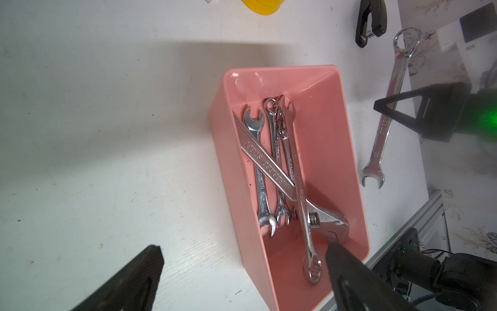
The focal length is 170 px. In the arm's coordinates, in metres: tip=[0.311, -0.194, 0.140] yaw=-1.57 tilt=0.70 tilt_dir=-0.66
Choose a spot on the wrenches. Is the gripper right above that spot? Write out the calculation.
Wrenches: pixel (275, 167)
Where the gripper would land: (197, 204)
Error right in the picture ≈ 0.097 m
Error up in the picture ≈ 0.041 m
Picture right, in the arm's axes = (cos(yaw), sin(yaw)) = (cos(-1.57), sin(-1.57)) = (0.001, -1.000)
Picture up, in the arm's axes = (-sin(yaw), cos(yaw)) = (1.000, 0.001)
Move = error right × picture right + error up × picture up = 0.097 × (0.001, -1.000) + 0.041 × (1.000, 0.001) = (0.041, -0.097) m
Target = tip + move = (0.311, -0.194) + (0.041, -0.097) = (0.352, -0.291) m
Length of the move = √(0.041² + (-0.097)²) = 0.105 m
Lined up (within 0.02 m)? 0.105 ≥ 0.02, so no
